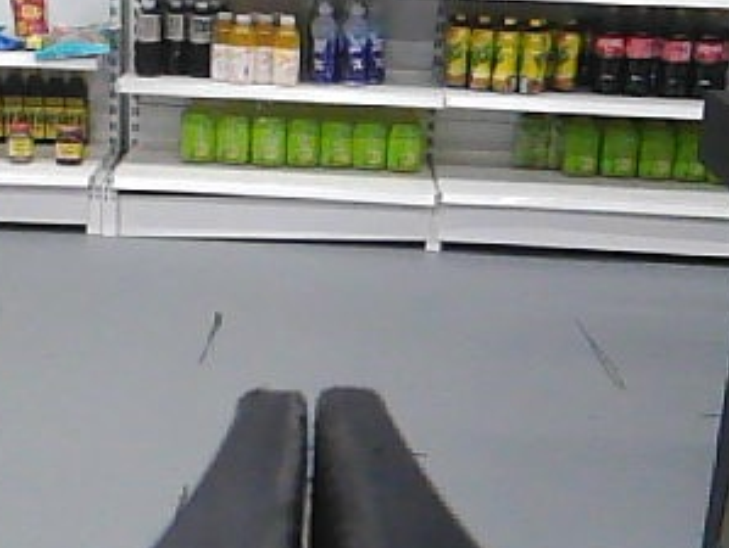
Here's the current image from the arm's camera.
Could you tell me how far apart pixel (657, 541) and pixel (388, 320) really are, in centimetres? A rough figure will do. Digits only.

97

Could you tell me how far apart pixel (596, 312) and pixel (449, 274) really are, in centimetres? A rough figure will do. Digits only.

40

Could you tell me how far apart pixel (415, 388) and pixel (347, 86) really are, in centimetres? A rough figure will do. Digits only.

111

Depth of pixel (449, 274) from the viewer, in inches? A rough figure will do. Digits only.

123

